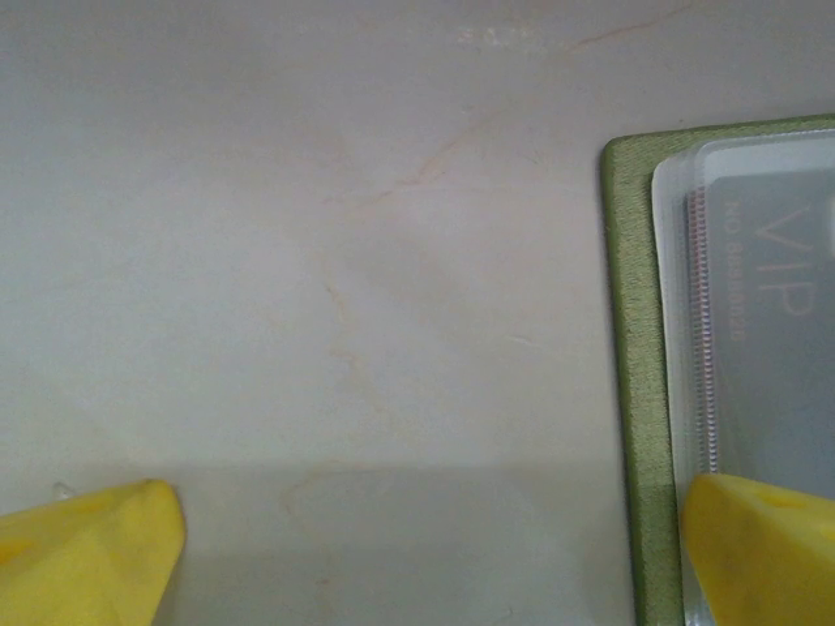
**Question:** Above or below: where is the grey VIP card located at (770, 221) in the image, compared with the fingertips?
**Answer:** Above

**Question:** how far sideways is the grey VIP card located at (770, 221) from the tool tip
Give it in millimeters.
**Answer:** Right 64 millimeters

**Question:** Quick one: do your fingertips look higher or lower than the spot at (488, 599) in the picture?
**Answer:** Higher

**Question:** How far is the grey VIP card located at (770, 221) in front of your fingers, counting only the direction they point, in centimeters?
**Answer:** 2.5 centimeters

